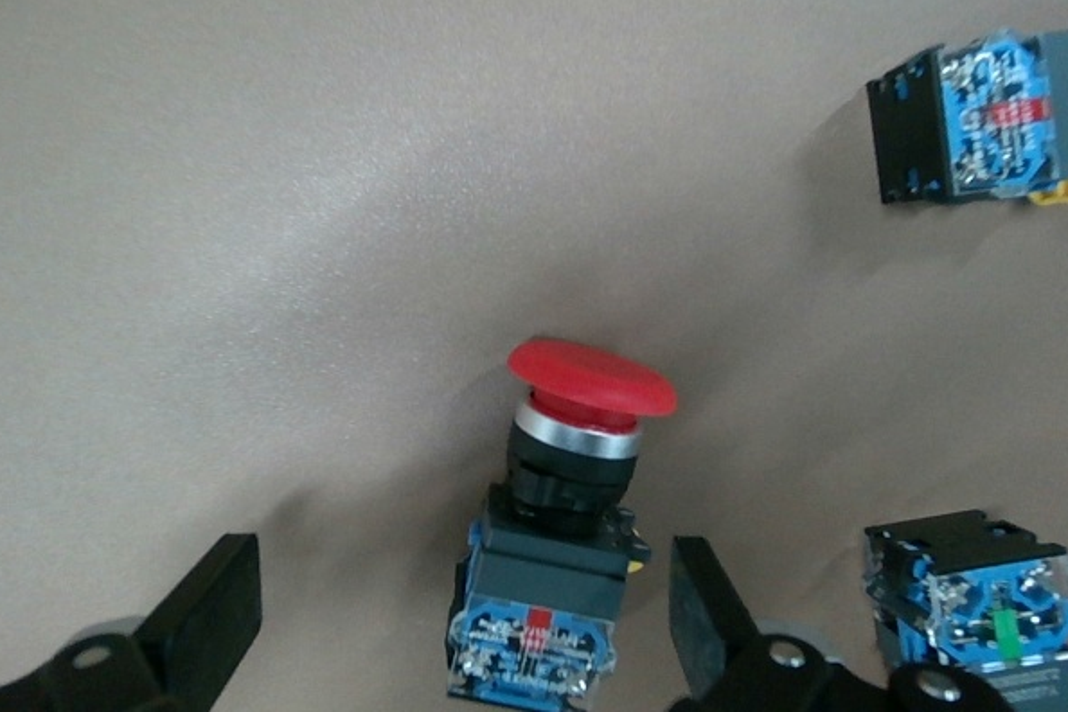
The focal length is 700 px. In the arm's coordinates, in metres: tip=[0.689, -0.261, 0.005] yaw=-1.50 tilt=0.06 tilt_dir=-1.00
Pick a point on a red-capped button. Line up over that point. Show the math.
Red-capped button: pixel (587, 387)
Where the gripper would land: (466, 551)
Offset right in the picture ≈ 0.025 m
Offset up in the picture ≈ 0.043 m
Picture right, in the arm's axes = (cos(yaw), sin(yaw)) = (cos(-1.50), sin(-1.50)) = (0.071, -0.997)
Picture up, in the arm's axes = (-sin(yaw), cos(yaw)) = (0.997, 0.071)
Move = offset right × picture right + offset up × picture up = 0.025 × (0.071, -0.997) + 0.043 × (0.997, 0.071) = (0.045, -0.022) m
Goal = tip + move = (0.689, -0.261) + (0.045, -0.022) = (0.734, -0.283) m
Length of the move = √(0.045² + (-0.022)²) = 0.050 m
Lined up to begin with (within 0.02 m)? 0.050 ≥ 0.02, so no
